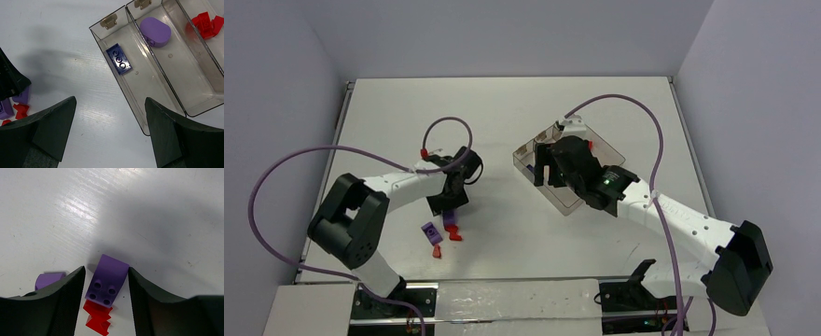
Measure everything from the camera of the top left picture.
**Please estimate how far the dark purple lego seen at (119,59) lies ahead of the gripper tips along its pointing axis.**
15.0 cm.

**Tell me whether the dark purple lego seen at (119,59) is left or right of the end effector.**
Right.

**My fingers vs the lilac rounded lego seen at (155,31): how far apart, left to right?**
Right: 8.2 cm.

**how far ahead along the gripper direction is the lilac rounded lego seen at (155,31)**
16.3 cm.

